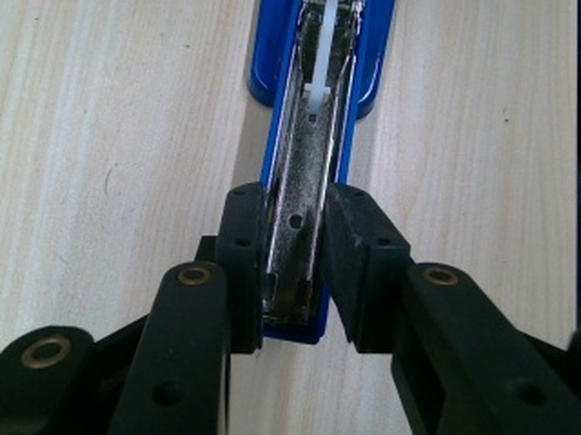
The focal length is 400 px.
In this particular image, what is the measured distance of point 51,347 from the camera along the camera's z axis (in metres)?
0.058

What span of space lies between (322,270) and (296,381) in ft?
0.185

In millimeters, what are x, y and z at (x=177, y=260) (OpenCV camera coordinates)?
(-41, 15, 140)

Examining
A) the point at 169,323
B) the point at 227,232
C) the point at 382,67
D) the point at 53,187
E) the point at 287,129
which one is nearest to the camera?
the point at 169,323

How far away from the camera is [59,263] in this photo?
13.5 cm

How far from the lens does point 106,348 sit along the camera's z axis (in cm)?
6.3

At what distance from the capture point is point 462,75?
0.543 feet

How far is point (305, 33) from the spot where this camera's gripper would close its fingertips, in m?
0.055

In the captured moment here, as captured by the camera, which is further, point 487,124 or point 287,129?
point 487,124

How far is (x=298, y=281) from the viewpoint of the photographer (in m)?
0.099

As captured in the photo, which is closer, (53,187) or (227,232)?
(227,232)

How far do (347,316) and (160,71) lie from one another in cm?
12.2

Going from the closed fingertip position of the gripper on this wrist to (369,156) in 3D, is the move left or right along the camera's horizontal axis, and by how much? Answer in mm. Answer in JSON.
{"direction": "right", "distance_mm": 27}

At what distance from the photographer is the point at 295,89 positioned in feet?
0.356

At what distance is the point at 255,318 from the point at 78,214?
0.094 meters

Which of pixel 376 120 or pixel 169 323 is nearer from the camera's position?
pixel 169 323

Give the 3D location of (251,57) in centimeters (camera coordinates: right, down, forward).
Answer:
(-1.6, -6.4, 15.7)

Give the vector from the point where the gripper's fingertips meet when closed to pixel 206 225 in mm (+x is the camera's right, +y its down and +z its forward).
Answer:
(-35, 1, 31)

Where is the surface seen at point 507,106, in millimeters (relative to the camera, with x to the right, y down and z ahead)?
(88, -46, 165)

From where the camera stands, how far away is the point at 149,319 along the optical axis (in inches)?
2.43

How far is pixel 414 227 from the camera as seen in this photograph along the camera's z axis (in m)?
0.151

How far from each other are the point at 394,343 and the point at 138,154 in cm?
11.3

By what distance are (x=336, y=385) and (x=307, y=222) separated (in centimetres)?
6.9

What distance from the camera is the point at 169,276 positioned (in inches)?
2.85

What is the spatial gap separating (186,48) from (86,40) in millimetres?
40

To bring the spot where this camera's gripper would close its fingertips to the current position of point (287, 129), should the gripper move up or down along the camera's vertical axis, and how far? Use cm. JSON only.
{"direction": "up", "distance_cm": 2.6}

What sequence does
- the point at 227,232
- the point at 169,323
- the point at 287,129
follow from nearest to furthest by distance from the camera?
the point at 169,323 → the point at 227,232 → the point at 287,129
